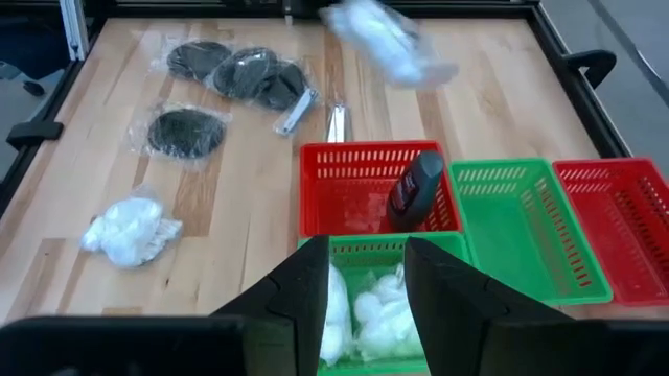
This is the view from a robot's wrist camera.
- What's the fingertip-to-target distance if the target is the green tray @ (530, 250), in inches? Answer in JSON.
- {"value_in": 13.0}
